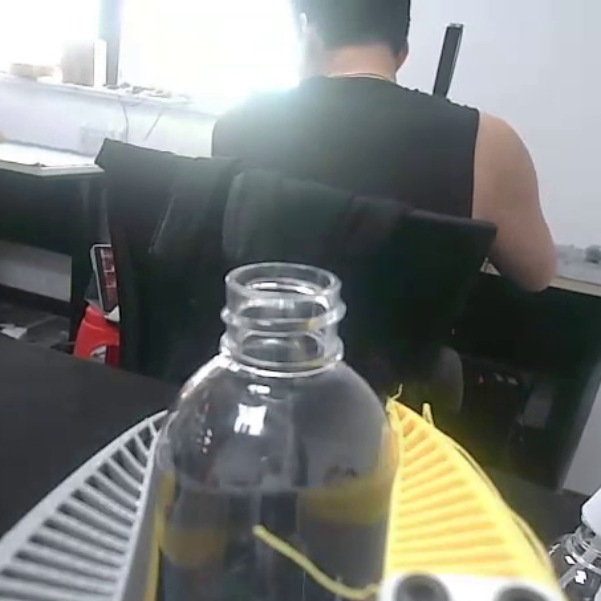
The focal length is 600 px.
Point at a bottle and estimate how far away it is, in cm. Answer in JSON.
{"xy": [276, 457], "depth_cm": 9.6}
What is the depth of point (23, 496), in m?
0.355
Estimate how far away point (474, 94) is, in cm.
159.8
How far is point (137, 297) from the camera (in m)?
0.850
